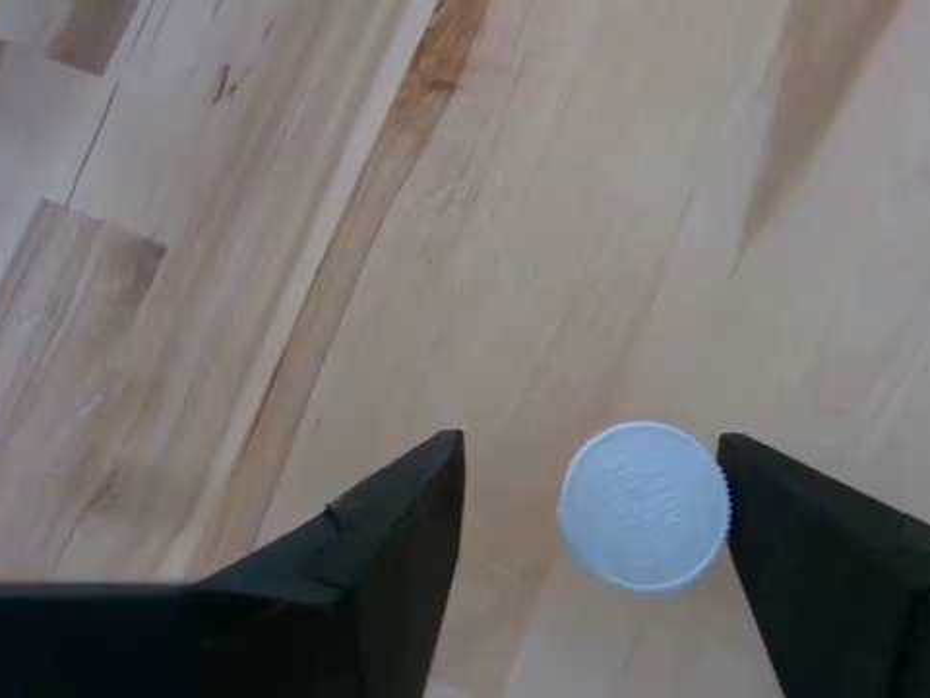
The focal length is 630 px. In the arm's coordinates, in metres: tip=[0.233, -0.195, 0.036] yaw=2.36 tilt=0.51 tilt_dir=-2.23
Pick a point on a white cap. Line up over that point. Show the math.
White cap: pixel (646, 493)
Where the gripper would land: (602, 463)
Offset right in the image ≈ 0.007 m
Offset up in the image ≈ -0.004 m
Image right, in the arm's axes = (cos(yaw), sin(yaw)) = (cos(2.36), sin(2.36)) = (-0.710, 0.704)
Image up, in the arm's axes = (-sin(yaw), cos(yaw)) = (-0.704, -0.710)
Move = offset right · image right + offset up · image up = 0.007 · (-0.710, 0.704) + (-0.004) · (-0.704, -0.710) = (-0.002, 0.008) m
Target = tip + move = (0.233, -0.195) + (-0.002, 0.008) = (0.231, -0.187) m
Length of the move = √((-0.002)² + 0.008²) = 0.008 m
Lined up already (within 0.02 m)? 0.008 < 0.02, so yes
